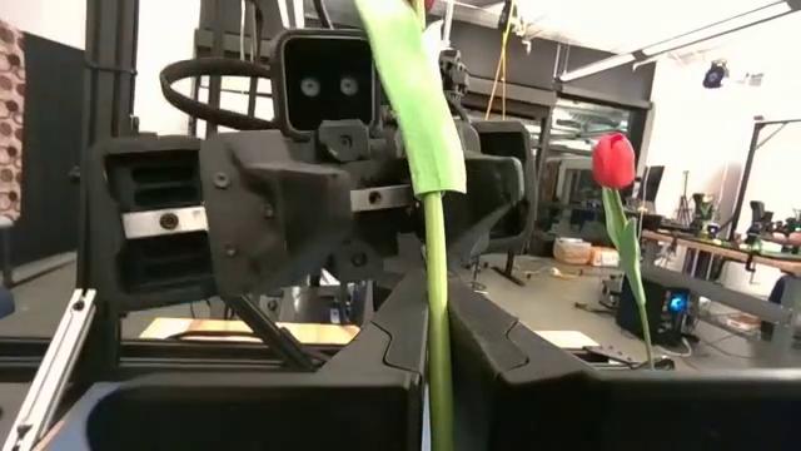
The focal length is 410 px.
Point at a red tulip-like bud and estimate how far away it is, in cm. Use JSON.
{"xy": [613, 154], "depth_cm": 32.5}
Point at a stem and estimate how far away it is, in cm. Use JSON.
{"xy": [441, 396], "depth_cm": 8.0}
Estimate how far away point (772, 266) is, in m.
2.43
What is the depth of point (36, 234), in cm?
277.8
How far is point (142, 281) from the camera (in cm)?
15.6
